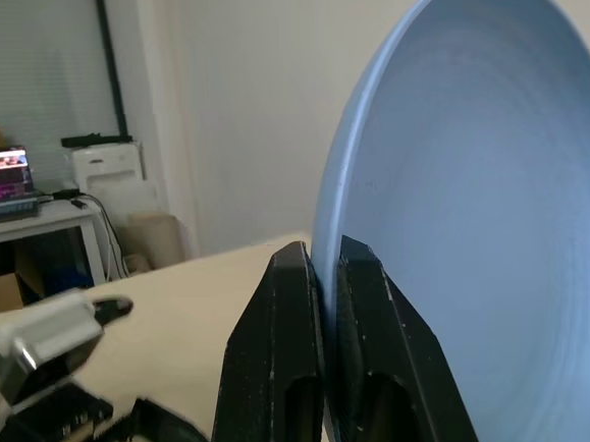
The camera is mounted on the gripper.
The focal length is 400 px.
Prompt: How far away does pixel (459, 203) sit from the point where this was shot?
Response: 14.3 centimetres

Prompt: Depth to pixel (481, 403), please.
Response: 14.6 centimetres

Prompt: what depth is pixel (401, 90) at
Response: 11.8 centimetres

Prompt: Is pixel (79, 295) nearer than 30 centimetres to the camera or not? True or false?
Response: True

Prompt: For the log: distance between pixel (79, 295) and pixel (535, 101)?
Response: 22.5 centimetres

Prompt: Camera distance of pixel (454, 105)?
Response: 13.7 centimetres

